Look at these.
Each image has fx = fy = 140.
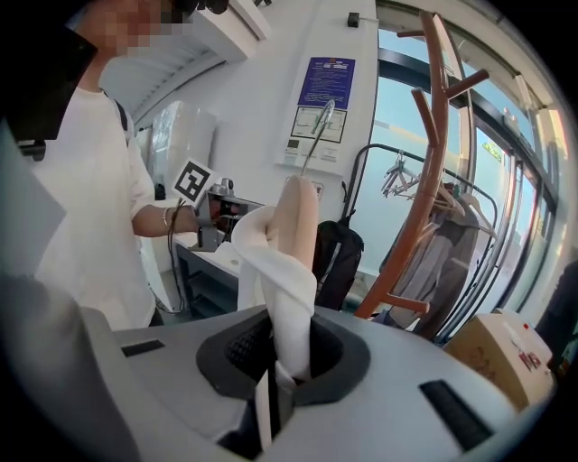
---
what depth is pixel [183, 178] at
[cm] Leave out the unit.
18.0
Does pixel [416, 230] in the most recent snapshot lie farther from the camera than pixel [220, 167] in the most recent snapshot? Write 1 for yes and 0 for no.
0
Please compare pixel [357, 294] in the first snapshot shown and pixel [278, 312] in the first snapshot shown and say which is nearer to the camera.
pixel [278, 312] in the first snapshot shown
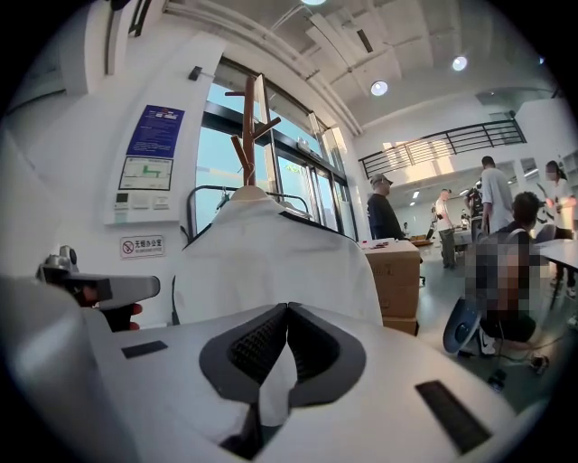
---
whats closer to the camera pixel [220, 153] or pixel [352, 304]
pixel [352, 304]
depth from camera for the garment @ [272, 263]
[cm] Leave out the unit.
25.0
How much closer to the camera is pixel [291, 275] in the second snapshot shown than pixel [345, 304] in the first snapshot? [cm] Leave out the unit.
111.7
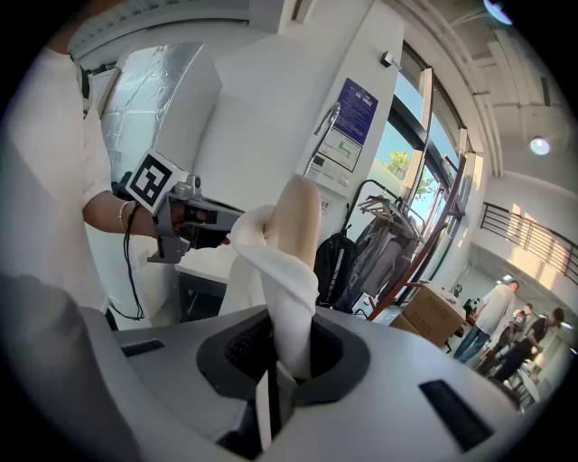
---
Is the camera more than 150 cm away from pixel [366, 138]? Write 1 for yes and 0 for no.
0
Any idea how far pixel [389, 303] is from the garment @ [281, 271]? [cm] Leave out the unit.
78.5
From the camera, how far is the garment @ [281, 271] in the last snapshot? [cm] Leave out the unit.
8.8
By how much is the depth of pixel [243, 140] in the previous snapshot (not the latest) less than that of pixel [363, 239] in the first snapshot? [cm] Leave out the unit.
67.1
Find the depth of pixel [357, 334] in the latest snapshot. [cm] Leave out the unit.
5.7
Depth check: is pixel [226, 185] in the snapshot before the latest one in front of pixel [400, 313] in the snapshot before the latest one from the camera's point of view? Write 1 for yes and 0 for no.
0
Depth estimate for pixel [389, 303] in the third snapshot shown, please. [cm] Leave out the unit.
56.5
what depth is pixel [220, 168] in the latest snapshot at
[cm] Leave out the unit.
71.9
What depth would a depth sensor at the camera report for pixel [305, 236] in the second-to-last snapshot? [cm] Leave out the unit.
25.0
